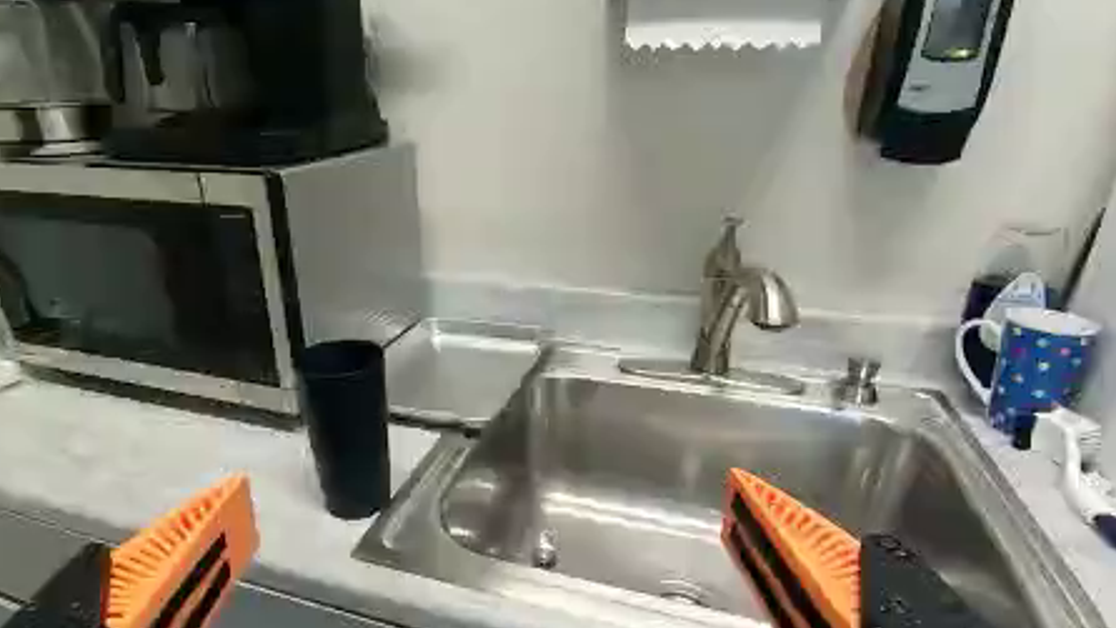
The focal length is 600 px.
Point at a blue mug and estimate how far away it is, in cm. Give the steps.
Pixel: (1047, 346)
Edges: (1011, 309), (1057, 404)
Size in the image = sqrt((1057 - 1011)^2 + (404 - 309)^2) = 106 px
Physical size: about 12.1 cm
Distance from the camera = focal length * physical size / size in the image = 600 * 12.1 / 106 = 68.5 cm
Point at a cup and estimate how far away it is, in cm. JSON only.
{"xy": [341, 379], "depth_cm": 54.3}
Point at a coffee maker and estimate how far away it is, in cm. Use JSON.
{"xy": [236, 46], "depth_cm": 75.5}
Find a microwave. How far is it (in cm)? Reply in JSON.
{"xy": [178, 278], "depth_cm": 72.0}
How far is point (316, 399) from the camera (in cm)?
55.8
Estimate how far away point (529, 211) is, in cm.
99.1
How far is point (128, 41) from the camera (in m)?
0.742
